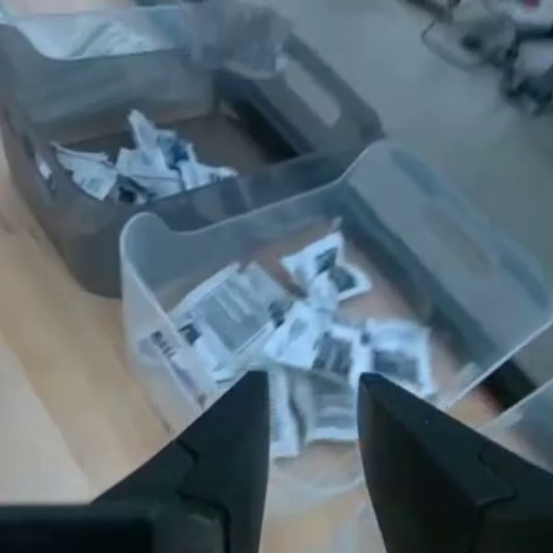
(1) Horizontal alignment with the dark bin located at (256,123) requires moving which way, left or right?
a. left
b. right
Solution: a.
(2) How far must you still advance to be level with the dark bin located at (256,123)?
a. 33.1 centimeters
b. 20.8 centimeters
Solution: a.
